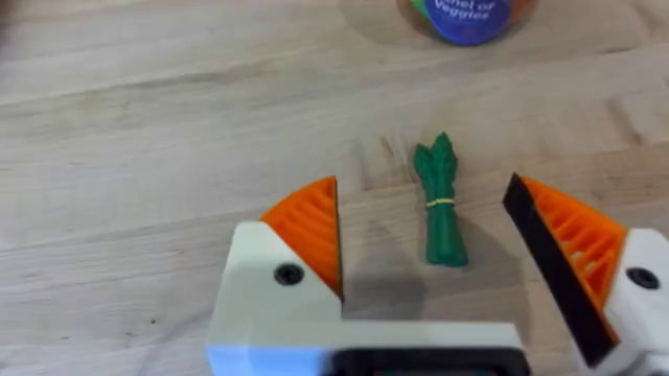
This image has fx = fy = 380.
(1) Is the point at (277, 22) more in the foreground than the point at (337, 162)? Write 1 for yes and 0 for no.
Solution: 1
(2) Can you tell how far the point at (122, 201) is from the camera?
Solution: 21.9 centimeters
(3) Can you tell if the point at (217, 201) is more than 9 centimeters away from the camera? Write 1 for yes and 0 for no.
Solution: 1
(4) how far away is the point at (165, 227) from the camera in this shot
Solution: 22.8 centimeters
